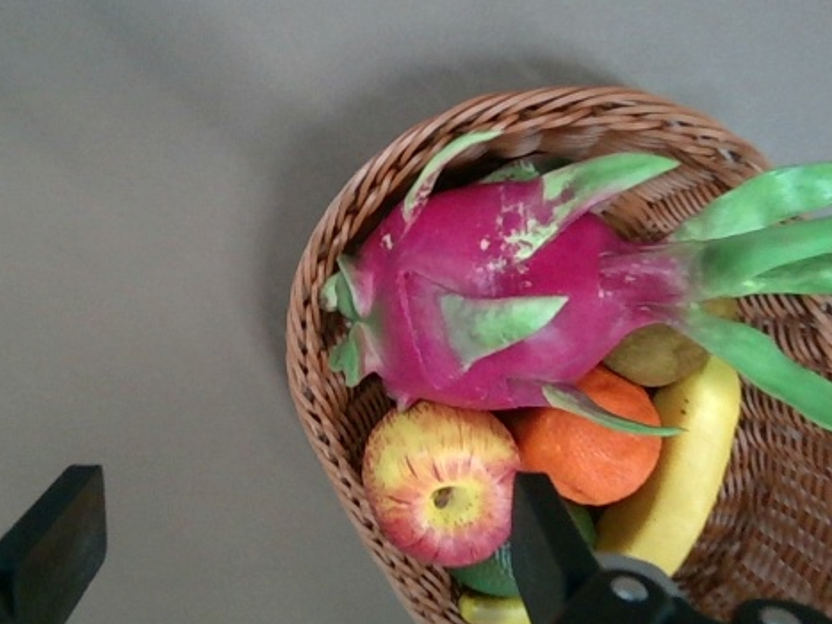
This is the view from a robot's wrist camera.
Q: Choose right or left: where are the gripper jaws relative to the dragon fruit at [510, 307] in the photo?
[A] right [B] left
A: [B]
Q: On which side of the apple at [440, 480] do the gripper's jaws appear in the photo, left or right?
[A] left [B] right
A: [A]
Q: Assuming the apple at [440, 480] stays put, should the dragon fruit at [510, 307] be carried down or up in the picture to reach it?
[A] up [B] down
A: [B]
